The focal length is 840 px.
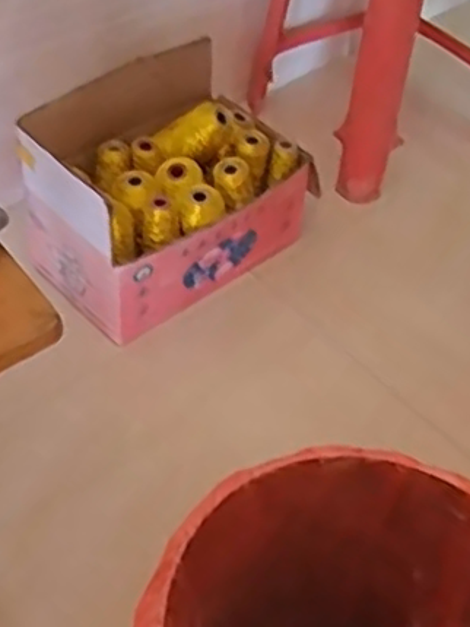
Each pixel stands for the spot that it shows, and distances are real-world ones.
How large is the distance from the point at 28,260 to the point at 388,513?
695 millimetres

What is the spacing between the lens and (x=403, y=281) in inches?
58.93

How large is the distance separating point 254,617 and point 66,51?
862 mm

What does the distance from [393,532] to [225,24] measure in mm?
972

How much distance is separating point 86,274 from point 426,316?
62.2 centimetres

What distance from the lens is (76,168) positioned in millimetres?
1185

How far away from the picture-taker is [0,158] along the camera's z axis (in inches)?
51.56

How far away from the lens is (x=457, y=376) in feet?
4.450

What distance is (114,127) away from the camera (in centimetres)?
121.9

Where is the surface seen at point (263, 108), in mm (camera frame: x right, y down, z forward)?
(55, -396, 1608)

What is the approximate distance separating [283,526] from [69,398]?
0.407 m

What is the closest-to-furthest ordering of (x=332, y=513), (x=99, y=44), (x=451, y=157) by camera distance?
(x=332, y=513) → (x=99, y=44) → (x=451, y=157)

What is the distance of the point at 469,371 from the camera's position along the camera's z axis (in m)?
1.373

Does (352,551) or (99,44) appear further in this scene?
(99,44)

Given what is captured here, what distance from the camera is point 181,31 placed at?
1.383 m

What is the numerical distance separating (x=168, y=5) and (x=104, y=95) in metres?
0.264

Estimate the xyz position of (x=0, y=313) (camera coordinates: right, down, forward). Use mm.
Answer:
(-143, 0, 502)

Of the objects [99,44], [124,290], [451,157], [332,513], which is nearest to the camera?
[332,513]

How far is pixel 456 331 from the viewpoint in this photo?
4.713 feet

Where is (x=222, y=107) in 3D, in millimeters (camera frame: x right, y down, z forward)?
(-18, -310, 1243)

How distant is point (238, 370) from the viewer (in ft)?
3.959
